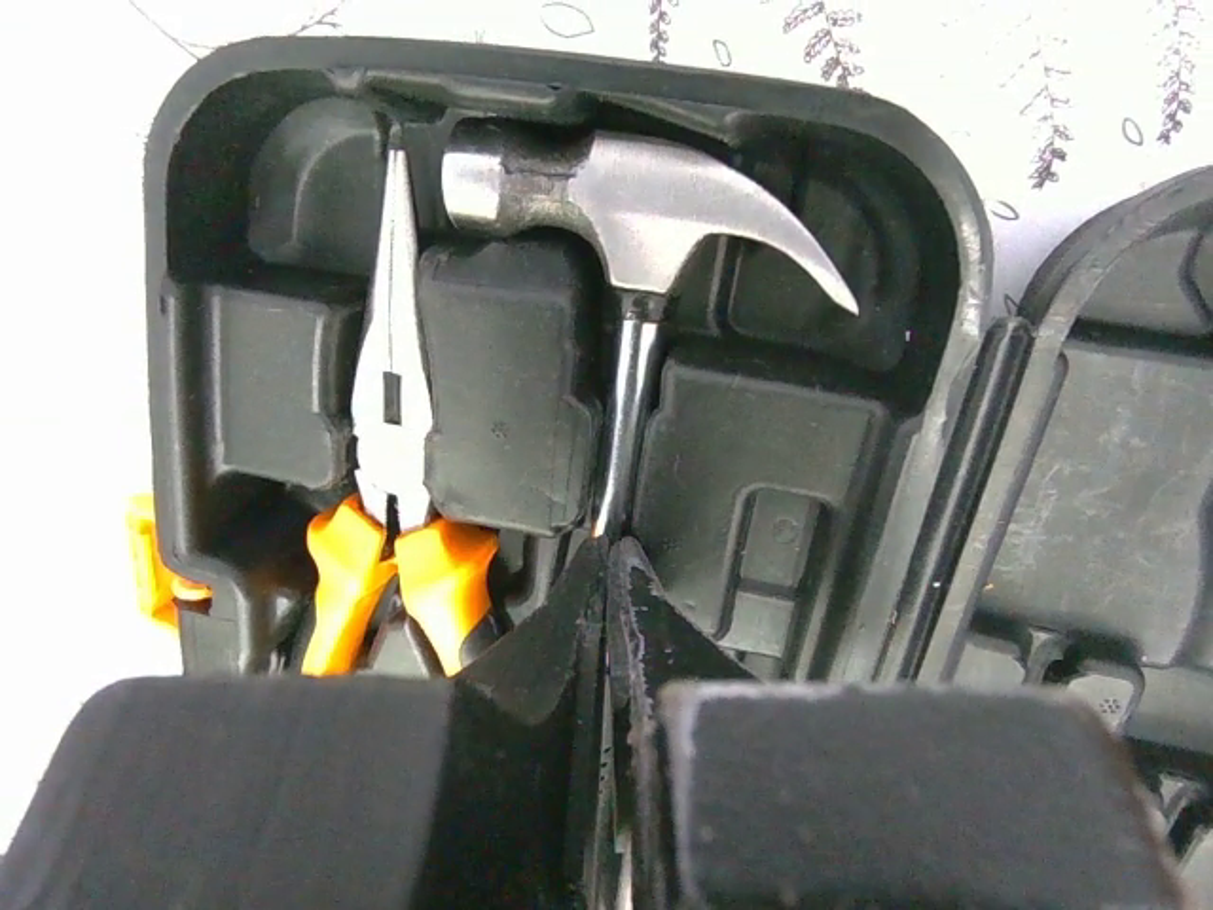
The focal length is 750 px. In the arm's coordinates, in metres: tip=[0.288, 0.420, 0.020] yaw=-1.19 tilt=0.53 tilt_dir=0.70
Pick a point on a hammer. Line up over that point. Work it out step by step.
Hammer: pixel (641, 198)
Spot straight below the gripper: (609, 556)
Gap right in the picture ≈ 0.007 m
Gap up in the picture ≈ 0.067 m
Picture right, in the arm's axes = (cos(yaw), sin(yaw)) = (cos(-1.19), sin(-1.19)) = (0.372, -0.928)
Picture up, in the arm's axes = (-sin(yaw), cos(yaw)) = (0.928, 0.372)
Move = gap right × picture right + gap up × picture up = 0.007 × (0.372, -0.928) + 0.067 × (0.928, 0.372) = (0.065, 0.018) m
Target = tip + move = (0.288, 0.420) + (0.065, 0.018) = (0.353, 0.438) m
Distance to move = √(0.065² + 0.018²) = 0.067 m
Lined up already (within 0.02 m)? 0.067 ≥ 0.02, so no
